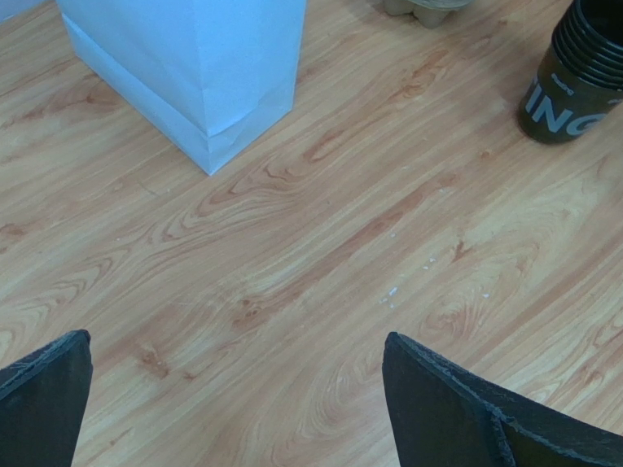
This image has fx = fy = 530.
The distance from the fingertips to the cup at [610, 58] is 16.8 in.
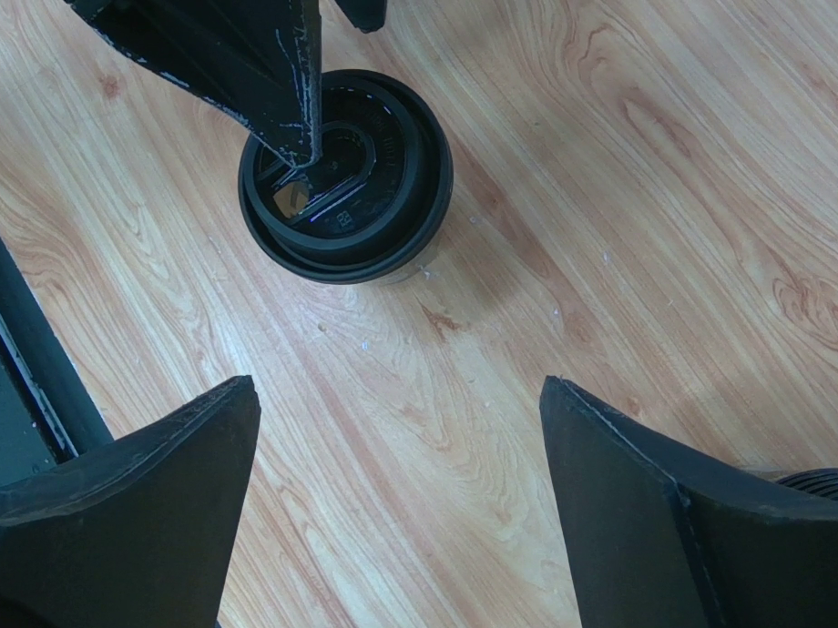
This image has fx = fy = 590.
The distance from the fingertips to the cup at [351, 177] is 4.3 in.
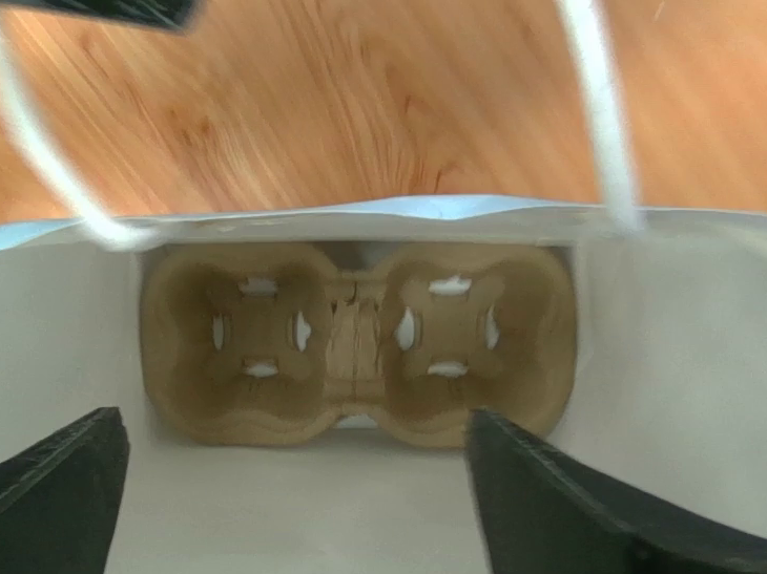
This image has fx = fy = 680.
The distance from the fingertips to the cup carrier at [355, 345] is 8.3 in.
